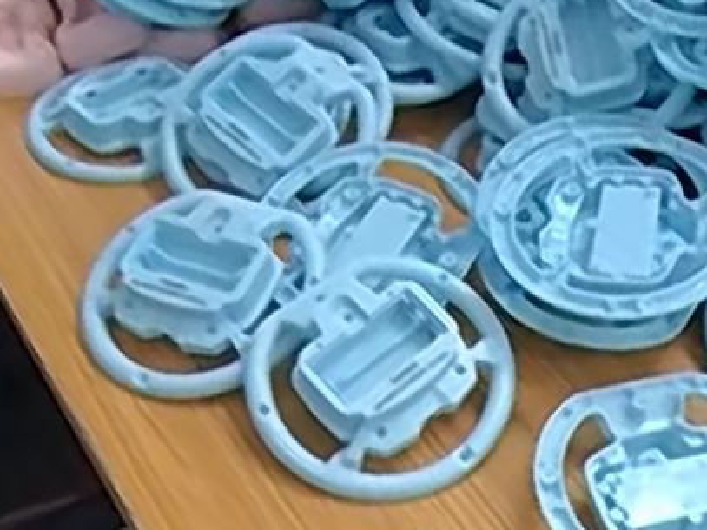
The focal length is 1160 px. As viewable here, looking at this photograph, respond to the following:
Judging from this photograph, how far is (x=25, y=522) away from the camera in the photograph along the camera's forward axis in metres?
1.20

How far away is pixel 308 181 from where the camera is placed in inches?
21.22

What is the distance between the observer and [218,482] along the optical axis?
1.469ft

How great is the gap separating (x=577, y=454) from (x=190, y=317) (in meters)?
0.17

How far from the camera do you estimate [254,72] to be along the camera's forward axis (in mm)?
558

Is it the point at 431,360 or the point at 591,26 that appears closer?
the point at 431,360

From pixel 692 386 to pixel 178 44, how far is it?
0.35 meters

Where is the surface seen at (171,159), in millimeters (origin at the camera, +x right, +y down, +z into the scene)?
(-88, -51, 568)

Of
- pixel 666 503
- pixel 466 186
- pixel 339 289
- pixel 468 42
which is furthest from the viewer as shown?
pixel 468 42

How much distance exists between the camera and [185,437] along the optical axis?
464 mm

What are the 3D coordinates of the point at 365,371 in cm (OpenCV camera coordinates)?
(0.5, 4.1, 45.5)

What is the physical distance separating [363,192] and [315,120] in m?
0.04

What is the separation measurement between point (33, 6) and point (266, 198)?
0.762 feet

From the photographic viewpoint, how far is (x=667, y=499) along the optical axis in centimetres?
42.1

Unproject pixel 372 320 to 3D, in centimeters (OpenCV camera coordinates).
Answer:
(0.8, 2.2, 45.9)

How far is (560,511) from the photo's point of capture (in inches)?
16.21

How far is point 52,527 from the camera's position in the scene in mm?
1196

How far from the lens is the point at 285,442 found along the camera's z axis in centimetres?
44.8

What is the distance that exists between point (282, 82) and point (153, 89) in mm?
93

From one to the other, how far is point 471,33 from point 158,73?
6.48 inches

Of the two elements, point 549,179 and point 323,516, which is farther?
point 549,179

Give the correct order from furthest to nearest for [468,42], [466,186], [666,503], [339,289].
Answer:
[468,42] → [466,186] → [339,289] → [666,503]

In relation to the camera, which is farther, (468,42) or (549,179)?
(468,42)
